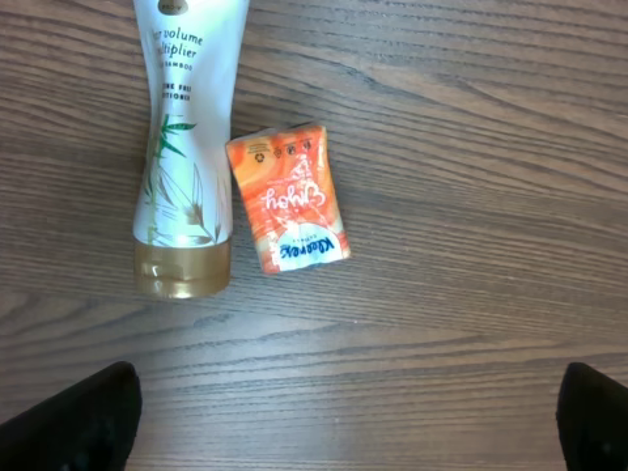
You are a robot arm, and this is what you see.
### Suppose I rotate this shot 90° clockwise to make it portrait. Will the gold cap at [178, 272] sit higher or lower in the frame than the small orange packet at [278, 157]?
higher

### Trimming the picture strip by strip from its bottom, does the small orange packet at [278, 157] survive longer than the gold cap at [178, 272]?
yes

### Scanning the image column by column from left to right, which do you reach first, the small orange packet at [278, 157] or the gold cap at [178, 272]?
the gold cap

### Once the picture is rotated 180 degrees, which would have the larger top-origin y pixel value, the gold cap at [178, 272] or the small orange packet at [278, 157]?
the small orange packet

